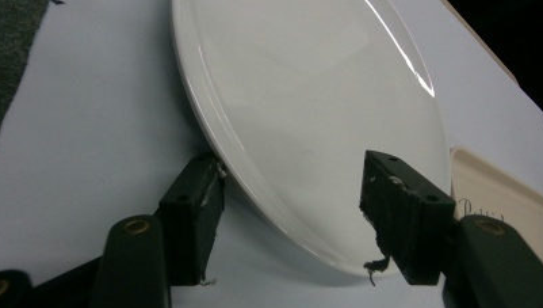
depth of the surface at x=25, y=105
Use mm. A rough figure will do.
Answer:
78 millimetres
Which is nearer to the camera, would you say: the surface at x=217, y=200 or the plate at x=309, y=111?
Answer:
The surface at x=217, y=200
How far away does the surface at x=119, y=247 sit from the point where this was shot? Use mm. A rough figure will do.
Answer:
53 millimetres
how far is it the surface at x=318, y=289 to the plate at x=309, y=111
Use mm. A rough figure will do.
Answer:
83 millimetres
Quick check: how far is the surface at x=528, y=197 from the surface at x=397, y=288? Use mm. A rough figure will do.
Answer:
308 millimetres
